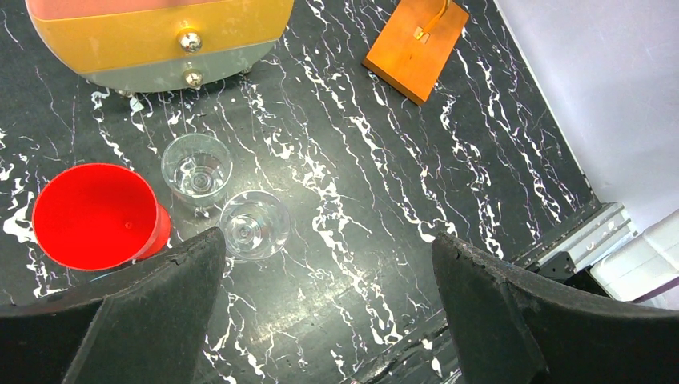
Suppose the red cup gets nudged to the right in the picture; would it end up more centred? yes
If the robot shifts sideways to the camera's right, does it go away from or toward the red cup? away from
